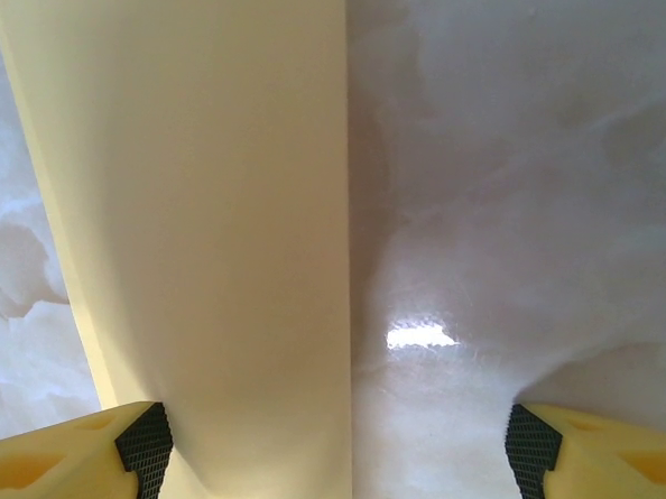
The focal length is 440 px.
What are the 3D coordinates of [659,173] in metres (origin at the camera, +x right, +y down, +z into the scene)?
(0.050, -0.012, 0.066)

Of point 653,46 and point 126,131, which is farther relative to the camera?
point 126,131

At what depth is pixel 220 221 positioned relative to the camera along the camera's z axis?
9.4 centimetres

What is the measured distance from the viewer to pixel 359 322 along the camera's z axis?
0.09 meters

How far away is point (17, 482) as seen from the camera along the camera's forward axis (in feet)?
0.23

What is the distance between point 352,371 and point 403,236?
0.04 meters

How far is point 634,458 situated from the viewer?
0.07 metres

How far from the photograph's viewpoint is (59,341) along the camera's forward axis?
0.13 metres

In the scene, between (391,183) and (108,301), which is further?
(108,301)

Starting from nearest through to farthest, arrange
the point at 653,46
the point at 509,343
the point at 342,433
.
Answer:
the point at 653,46, the point at 509,343, the point at 342,433

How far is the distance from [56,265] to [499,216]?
113 mm

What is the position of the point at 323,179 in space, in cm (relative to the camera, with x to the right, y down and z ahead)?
(-0.2, -1.3, 8.4)

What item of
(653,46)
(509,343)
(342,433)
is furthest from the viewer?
(342,433)

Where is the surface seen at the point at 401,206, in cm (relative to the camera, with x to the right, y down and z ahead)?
(1.3, -0.8, 8.2)

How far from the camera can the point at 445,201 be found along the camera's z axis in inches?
3.11

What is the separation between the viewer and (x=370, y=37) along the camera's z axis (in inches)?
2.88

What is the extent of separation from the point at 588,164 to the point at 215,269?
0.247 feet

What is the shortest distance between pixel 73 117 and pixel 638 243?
11.5 cm

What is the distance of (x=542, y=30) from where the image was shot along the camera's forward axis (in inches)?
2.56

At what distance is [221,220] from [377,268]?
3.4 centimetres

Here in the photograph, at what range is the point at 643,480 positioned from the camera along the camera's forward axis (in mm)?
60

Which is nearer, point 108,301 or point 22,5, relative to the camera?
point 22,5

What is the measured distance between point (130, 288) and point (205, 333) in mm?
23
